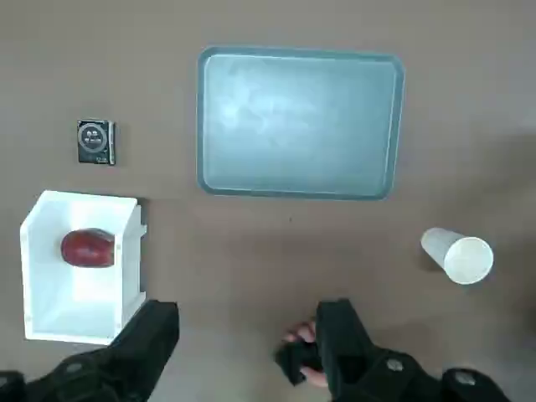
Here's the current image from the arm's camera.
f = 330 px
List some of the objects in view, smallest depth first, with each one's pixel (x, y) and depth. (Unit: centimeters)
- white cup: [466, 260], 48.2 cm
- dark red fruit: [88, 247], 53.7 cm
- small black box: [95, 137], 54.2 cm
- blue-gray tray: [275, 122], 56.5 cm
- white plastic bin: [64, 302], 58.9 cm

